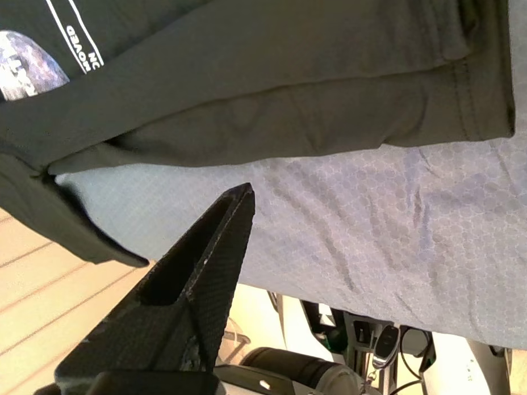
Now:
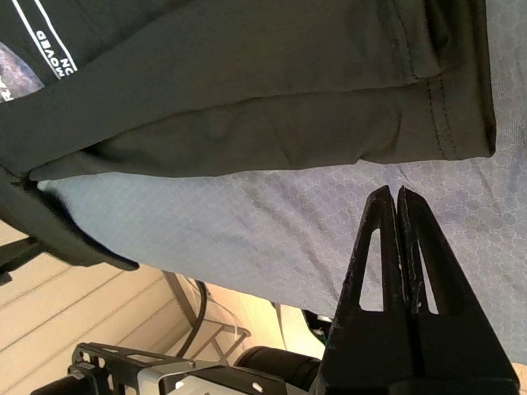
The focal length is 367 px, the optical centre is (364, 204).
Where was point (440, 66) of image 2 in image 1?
[468, 48]
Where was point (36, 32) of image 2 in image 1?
[65, 28]
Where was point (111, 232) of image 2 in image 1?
[125, 227]
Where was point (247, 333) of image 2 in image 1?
[246, 340]
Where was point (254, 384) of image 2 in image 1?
[261, 382]
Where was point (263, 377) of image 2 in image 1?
[269, 375]
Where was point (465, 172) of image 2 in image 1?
[484, 156]
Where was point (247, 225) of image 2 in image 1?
[265, 214]
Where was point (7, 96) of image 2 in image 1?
[31, 91]
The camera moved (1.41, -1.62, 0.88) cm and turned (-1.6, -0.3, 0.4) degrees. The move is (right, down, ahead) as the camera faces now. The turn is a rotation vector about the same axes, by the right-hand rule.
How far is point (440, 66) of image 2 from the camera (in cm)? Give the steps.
In image 1: (468, 48)
Lens distortion: small
Corrected for the turn = (468, 48) rotated by (1.6, 0.3, -0.4) degrees = (470, 35)
Shift in y = 35 - 66 = -31 px
Pixels from centre = 35 - 204 = -169 px
Depth = (focal length × move down - pixels from centre × move ahead) / shift = (367 × (-1.62) - (-169) × 0.88) / (-31) = (-594.54 - (-148.72)) / (-31) = -445.82 / (-31) = 14.4 cm
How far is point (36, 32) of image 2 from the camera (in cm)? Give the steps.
In image 1: (65, 28)
Lens distortion: too large to triangulate
Depth by eye ≈ 28.3 cm
